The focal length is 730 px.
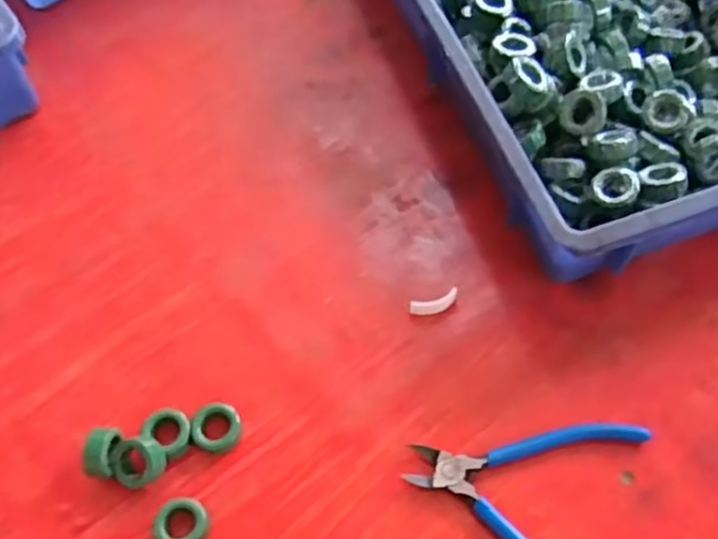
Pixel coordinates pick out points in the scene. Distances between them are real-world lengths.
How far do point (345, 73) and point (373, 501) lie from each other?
1.163ft

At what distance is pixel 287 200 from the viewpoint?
555 mm

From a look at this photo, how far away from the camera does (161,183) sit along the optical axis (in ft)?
1.890

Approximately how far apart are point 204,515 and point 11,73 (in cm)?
37.3

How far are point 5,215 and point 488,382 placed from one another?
1.238 feet

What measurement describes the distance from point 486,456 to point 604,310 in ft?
0.449

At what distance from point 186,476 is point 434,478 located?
154 millimetres

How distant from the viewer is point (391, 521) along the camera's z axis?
16.81 inches

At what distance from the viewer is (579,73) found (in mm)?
521

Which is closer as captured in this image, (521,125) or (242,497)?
(242,497)

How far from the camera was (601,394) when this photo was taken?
0.458 metres

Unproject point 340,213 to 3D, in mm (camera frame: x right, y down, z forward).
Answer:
(-11, -38, 542)

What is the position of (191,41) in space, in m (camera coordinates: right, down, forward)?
(-0.138, -0.189, 0.653)

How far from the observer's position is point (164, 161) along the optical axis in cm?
58.7

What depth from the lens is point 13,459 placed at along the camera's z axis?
0.467 m

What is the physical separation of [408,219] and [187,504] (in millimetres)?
249

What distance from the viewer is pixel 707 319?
48.1cm

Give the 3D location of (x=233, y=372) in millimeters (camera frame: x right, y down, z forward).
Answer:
(-81, 70, 485)

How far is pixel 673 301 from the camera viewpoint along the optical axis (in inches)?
19.27
